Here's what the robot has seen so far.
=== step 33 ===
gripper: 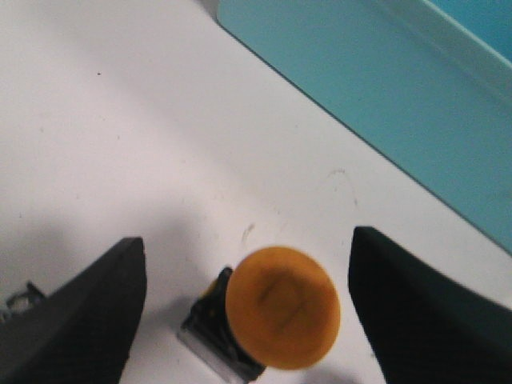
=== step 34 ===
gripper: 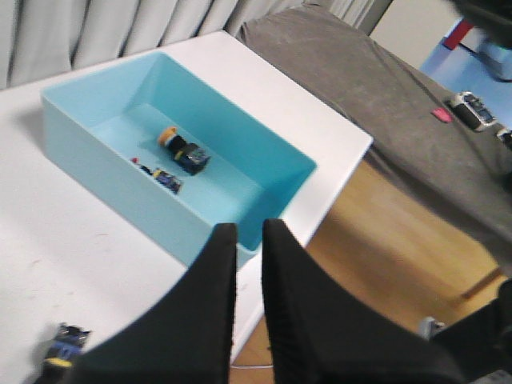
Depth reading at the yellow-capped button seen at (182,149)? 60.0cm
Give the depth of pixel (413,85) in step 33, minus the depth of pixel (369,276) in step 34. -153.5cm
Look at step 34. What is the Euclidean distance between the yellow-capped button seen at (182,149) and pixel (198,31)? 44.1cm
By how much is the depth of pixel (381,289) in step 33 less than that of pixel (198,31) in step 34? 82.7cm
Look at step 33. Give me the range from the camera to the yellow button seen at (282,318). 11.7cm
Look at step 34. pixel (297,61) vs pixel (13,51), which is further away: pixel (297,61)
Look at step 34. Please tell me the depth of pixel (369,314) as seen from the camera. 7.7cm
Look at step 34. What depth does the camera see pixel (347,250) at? 181.6cm
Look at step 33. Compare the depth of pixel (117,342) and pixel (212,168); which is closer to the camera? pixel (117,342)
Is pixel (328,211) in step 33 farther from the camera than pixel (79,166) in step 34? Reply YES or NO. NO
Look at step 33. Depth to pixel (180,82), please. 25.5cm
